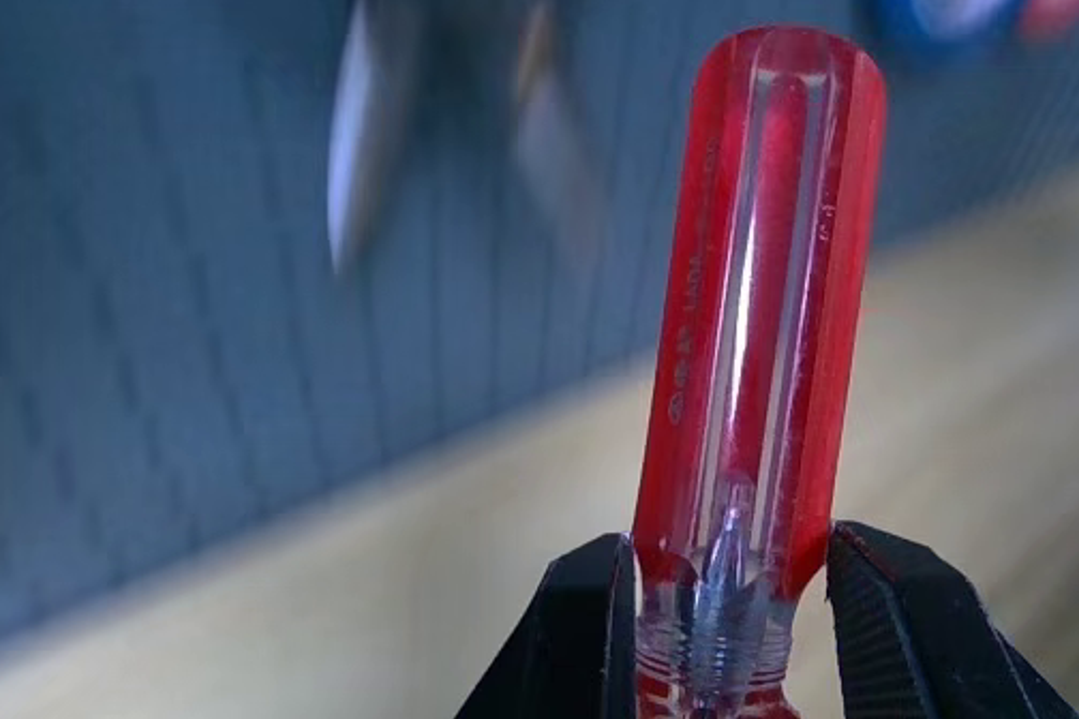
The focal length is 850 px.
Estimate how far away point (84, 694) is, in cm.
26.8
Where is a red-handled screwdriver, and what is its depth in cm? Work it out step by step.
Position in the image: (746, 375)
Endpoints: (638, 497), (829, 523)
Span in the image = √((829 − 638)² + (523 − 497)²) = 193 px
Physical span ≈ 2.4 cm
Depth = focal length × physical span ÷ span in the image = 850 × 2.4 ÷ 193 = 10.6 cm
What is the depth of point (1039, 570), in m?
0.36
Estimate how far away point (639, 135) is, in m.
0.31
